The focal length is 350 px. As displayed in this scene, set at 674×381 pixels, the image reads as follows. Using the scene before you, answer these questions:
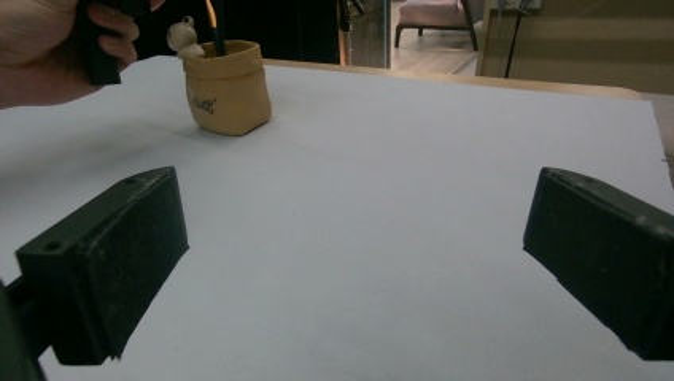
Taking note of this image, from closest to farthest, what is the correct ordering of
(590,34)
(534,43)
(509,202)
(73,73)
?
(509,202), (73,73), (590,34), (534,43)

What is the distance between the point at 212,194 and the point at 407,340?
0.588 ft

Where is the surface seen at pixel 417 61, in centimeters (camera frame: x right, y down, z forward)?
(71.8, -114.1, 304.7)

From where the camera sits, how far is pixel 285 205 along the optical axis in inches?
9.49

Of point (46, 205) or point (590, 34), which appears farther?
point (590, 34)

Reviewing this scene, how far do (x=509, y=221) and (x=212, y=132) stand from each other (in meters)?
0.286

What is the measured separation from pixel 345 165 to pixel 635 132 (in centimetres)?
23.9

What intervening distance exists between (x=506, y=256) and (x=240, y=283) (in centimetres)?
14.3

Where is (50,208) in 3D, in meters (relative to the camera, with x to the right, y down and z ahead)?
(-0.220, 0.015, 0.264)

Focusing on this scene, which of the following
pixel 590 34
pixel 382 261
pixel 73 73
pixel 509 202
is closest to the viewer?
pixel 382 261

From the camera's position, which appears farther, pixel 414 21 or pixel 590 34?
pixel 414 21

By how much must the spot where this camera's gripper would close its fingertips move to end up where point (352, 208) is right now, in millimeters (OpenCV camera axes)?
(2, 6, 120)

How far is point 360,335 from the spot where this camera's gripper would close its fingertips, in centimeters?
7.2

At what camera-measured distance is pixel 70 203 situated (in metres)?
0.267

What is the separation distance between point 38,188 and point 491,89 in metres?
0.457

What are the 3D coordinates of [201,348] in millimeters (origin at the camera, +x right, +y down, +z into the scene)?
(-61, 72, 156)

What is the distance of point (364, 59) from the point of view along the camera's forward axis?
77.01 inches

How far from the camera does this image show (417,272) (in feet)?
0.595

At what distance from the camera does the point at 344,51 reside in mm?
1694

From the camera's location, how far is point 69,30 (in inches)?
10.70

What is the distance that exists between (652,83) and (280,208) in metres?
1.549

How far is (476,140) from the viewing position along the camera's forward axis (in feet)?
0.972

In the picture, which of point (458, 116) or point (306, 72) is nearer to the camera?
point (458, 116)

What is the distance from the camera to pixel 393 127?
0.331m

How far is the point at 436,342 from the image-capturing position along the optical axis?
0.486 feet

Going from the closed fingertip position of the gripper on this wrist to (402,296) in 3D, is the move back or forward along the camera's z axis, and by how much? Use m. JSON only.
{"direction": "forward", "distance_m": 0.057}

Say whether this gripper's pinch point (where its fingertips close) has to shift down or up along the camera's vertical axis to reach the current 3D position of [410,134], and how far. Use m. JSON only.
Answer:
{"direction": "up", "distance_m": 0.058}
